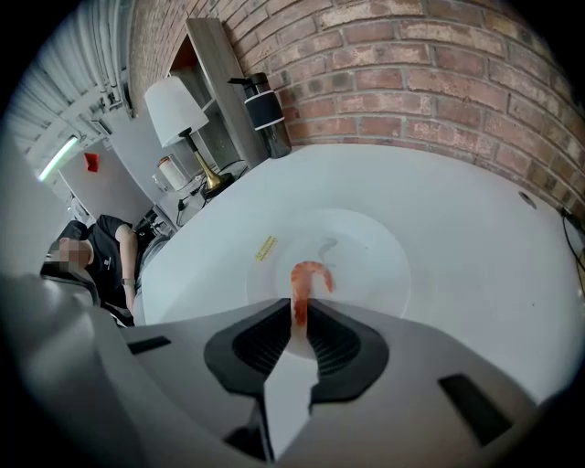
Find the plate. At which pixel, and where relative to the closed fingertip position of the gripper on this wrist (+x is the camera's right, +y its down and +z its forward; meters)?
(371, 266), offset (0.074, -0.024, 0.007)

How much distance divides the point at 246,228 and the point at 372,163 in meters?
0.271

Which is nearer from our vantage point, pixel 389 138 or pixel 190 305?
pixel 190 305

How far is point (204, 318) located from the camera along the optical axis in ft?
0.418

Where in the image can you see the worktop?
(474, 239)

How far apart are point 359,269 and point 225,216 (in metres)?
0.245

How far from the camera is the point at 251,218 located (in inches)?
8.57

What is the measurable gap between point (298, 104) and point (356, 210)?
0.400m

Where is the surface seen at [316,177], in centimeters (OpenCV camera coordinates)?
(4.0, -10.6, 25.2)

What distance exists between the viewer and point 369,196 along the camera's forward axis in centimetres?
18.1

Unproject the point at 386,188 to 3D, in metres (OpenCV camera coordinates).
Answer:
(0.136, -0.068, 0.183)

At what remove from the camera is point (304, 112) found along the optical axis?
34.2 cm

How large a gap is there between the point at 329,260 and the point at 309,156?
12.21 inches

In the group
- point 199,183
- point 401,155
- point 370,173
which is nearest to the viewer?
point 370,173

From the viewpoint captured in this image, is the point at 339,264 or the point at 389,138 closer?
the point at 339,264

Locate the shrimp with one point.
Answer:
(309, 278)

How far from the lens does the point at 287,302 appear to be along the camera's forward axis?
0.100 m

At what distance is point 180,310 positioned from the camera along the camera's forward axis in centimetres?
13.5

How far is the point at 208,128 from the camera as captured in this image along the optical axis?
18.84 inches

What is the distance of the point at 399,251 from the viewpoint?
10.9 cm
